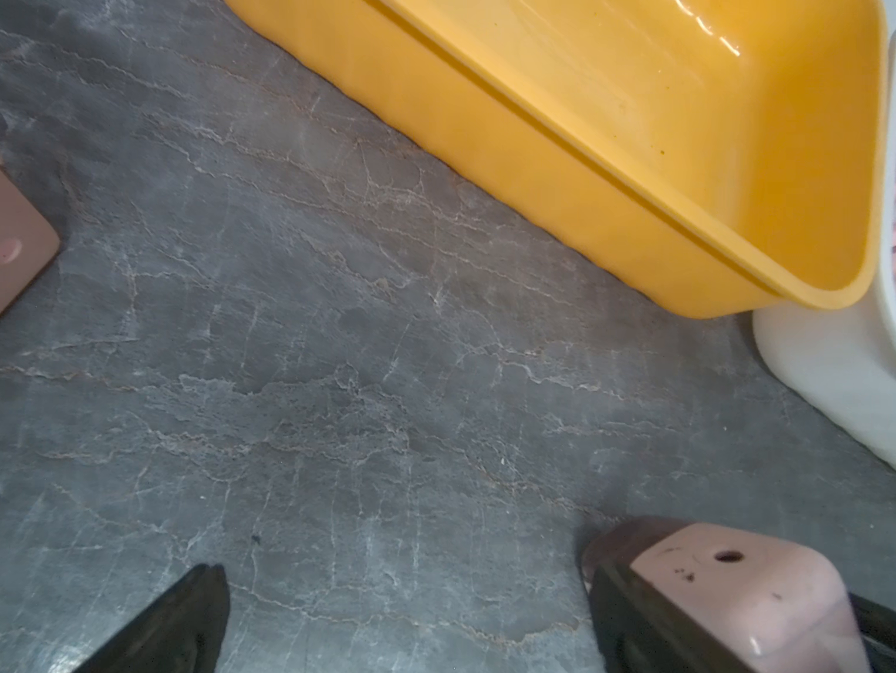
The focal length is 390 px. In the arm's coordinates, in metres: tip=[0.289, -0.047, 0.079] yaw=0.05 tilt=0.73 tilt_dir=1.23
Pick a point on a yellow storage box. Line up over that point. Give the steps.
Yellow storage box: pixel (674, 128)
Going straight down, the gripper lands at: (349, 521)
Error right in the image ≈ 0.211 m
Error up in the image ≈ 0.221 m
Image right, in the arm's axes = (cos(yaw), sin(yaw)) = (cos(0.05), sin(0.05)) = (0.999, 0.050)
Image up, in the arm's axes = (-sin(yaw), cos(yaw)) = (-0.050, 0.999)
Move = error right · image right + error up · image up = 0.211 · (0.999, 0.050) + 0.221 · (-0.050, 0.999) = (0.200, 0.231) m
New position = tip + move = (0.289, -0.047) + (0.200, 0.231) = (0.489, 0.184) m
Length of the move = √(0.200² + 0.231²) = 0.306 m
Lined up before the move (within 0.02 m)? 0.306 ≥ 0.02, so no
